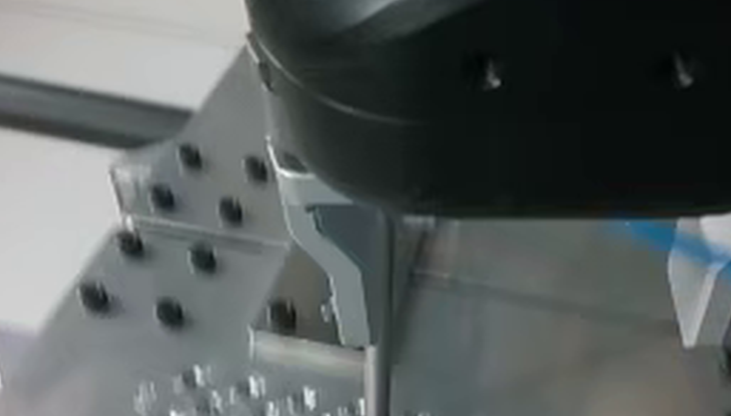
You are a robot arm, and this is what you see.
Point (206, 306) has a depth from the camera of 340 mm.
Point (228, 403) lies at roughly 305 mm from the camera.
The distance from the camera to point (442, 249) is 363 mm.
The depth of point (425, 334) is 327 mm.
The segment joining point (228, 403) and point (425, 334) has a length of 76 mm.
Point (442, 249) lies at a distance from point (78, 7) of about 1660 mm.
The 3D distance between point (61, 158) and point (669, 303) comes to 1392 mm.
